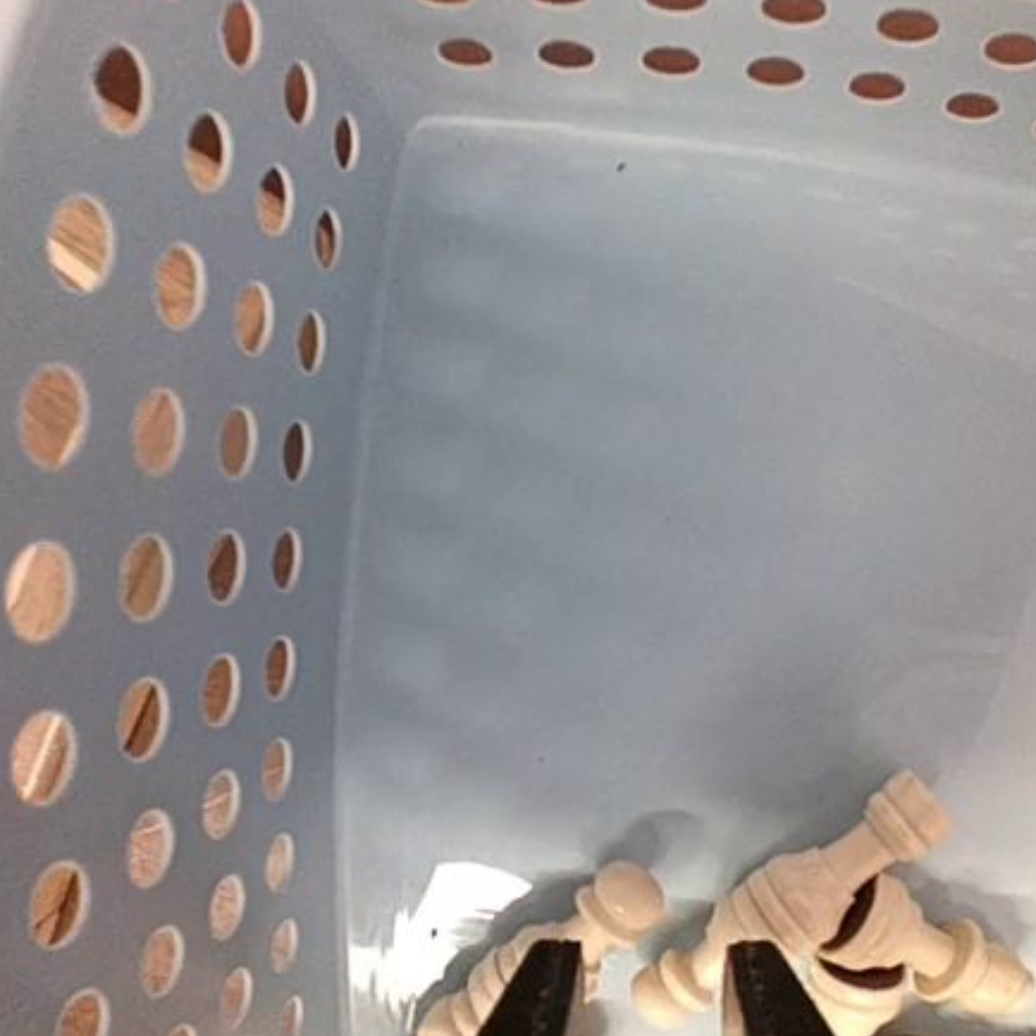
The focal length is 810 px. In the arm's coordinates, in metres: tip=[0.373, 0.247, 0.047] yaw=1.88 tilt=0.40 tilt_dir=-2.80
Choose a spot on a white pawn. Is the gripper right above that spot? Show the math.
White pawn: pixel (796, 898)
Where the gripper would land: (654, 883)
Error right in the picture ≈ 0.022 m
Error up in the picture ≈ 0.000 m
Picture right, in the arm's axes = (cos(yaw), sin(yaw)) = (cos(1.88), sin(1.88)) = (-0.304, 0.953)
Picture up, in the arm's axes = (-sin(yaw), cos(yaw)) = (-0.953, -0.304)
Move = error right × picture right + error up × picture up = 0.022 × (-0.304, 0.953) + 0.000 × (-0.953, -0.304) = (-0.007, 0.021) m
Target = tip + move = (0.373, 0.247) + (-0.007, 0.021) = (0.366, 0.268) m
Distance to move = √((-0.007)² + 0.021²) = 0.022 m
Lined up (within 0.02 m)? 0.022 ≥ 0.02, so no
